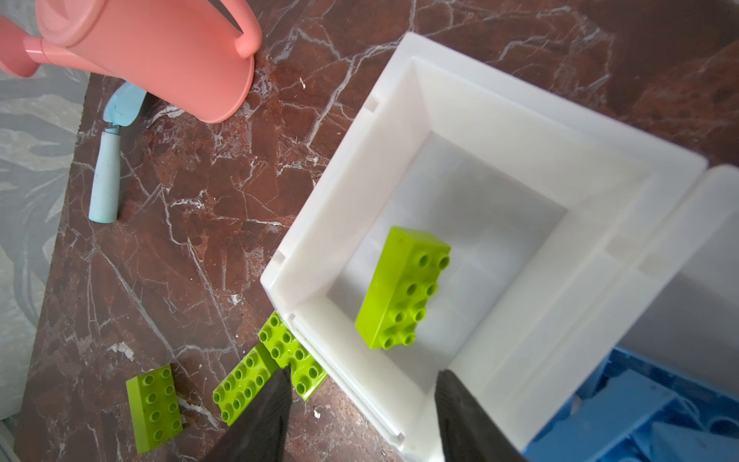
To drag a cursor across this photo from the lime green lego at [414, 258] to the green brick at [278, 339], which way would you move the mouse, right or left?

left

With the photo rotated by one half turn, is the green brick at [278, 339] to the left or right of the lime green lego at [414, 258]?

right

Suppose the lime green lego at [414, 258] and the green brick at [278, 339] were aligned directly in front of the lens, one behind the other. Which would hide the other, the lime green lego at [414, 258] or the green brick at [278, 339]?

the lime green lego

